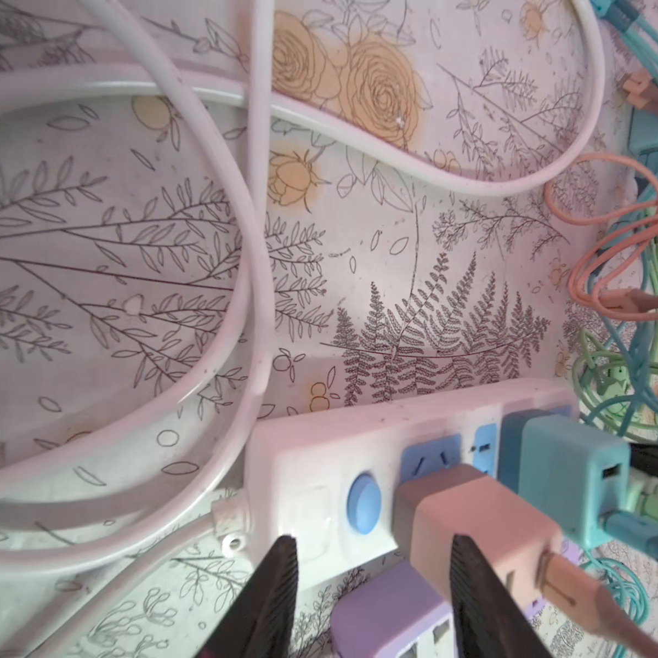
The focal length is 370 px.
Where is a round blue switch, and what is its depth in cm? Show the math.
Pixel: (364, 494)
Edge pixels: (361, 533), (367, 473)
Apparent span = sqrt((367 - 361)^2 + (533 - 473)^2) = 60 px
Physical span ≈ 2.0 cm
Depth = focal length * physical span / apparent span = 370 * 2.0 / 60 = 12.3 cm
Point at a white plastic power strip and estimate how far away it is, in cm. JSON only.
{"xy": [309, 453], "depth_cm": 12.0}
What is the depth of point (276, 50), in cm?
13.1
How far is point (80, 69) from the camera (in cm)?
9.9
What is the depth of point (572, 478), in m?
0.152
